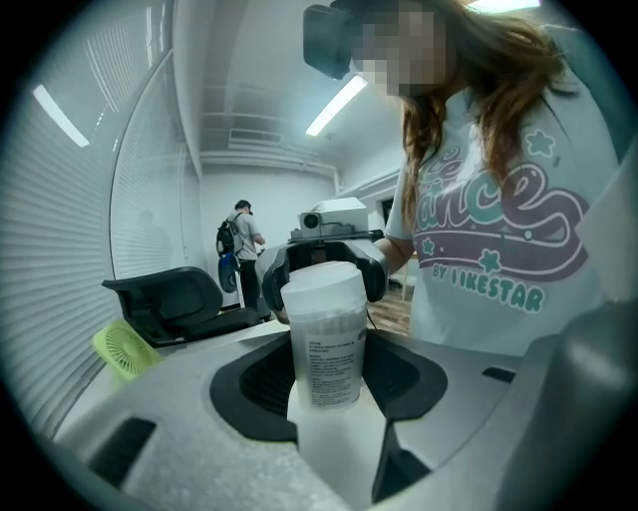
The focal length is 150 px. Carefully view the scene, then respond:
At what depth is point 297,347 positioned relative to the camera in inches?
2.90

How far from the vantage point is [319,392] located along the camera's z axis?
71 mm

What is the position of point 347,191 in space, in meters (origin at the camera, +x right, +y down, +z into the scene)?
(0.483, -1.360, 2.926)

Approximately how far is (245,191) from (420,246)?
305.0cm

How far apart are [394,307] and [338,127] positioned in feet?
10.86

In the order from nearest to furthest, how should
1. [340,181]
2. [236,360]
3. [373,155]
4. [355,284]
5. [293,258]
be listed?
[236,360] → [355,284] → [293,258] → [373,155] → [340,181]

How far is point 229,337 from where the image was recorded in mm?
382

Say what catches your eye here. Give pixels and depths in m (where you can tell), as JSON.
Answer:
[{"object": "cotton swab container", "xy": [324, 343], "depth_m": 0.069}, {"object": "fan", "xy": [122, 349]}]

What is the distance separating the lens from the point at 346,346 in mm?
71

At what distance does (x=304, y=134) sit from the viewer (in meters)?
2.42

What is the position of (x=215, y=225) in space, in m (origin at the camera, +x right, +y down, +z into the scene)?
(-1.843, -0.551, 2.223)

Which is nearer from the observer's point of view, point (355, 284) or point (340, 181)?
point (355, 284)

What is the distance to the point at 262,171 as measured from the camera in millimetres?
2652

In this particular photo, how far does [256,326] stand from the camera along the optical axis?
44.9 cm

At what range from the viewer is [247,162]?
90.04 inches

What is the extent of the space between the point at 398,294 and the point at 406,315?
705mm

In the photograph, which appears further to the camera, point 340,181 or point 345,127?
point 340,181

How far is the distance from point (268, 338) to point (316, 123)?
263.9 cm
